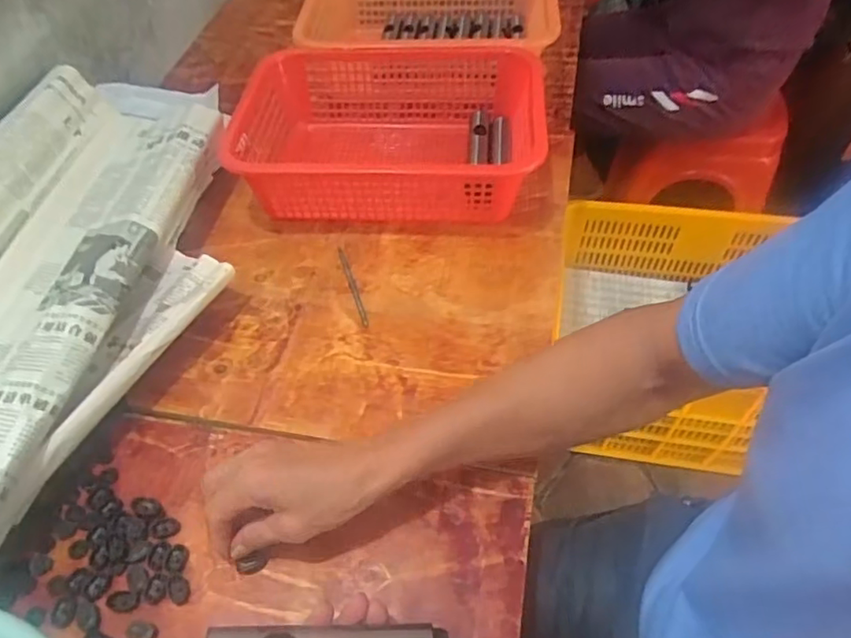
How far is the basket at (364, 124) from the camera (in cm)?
67.3
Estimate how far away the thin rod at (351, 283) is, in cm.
59.7
